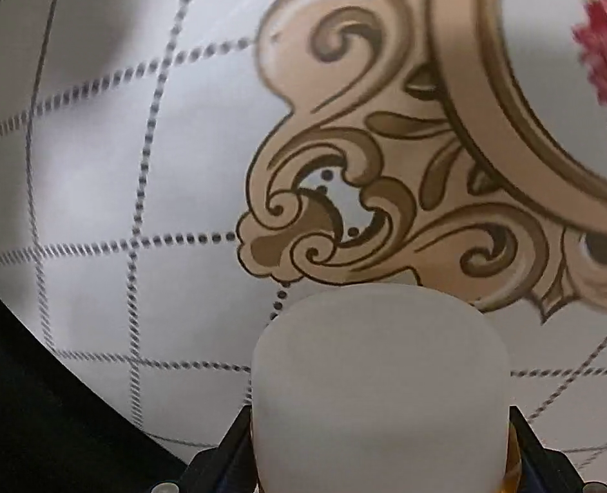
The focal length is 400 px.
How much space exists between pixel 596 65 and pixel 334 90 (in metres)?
0.081

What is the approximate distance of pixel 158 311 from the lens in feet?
0.614

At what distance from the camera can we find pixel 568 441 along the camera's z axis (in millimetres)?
160

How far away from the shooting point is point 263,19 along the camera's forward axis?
0.368 feet

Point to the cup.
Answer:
(381,387)

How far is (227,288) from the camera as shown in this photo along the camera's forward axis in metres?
0.168

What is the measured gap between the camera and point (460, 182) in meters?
0.119

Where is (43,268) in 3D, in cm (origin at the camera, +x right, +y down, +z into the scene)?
(-15.7, 0.5, 20.2)

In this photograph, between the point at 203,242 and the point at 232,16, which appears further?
the point at 203,242

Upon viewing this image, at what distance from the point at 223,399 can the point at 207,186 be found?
0.125 metres

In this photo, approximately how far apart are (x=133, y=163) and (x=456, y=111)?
4.78 inches

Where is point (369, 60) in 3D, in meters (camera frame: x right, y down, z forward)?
(0.017, -0.057, 0.110)

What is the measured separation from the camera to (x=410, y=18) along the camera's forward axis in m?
0.100

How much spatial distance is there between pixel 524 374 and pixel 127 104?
0.655 ft

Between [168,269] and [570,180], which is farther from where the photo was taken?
[168,269]

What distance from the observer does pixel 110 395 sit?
0.254 meters

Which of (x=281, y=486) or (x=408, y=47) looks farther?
(x=408, y=47)

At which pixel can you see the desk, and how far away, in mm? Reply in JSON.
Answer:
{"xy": [92, 143], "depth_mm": 150}

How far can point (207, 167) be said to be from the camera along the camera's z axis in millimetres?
142
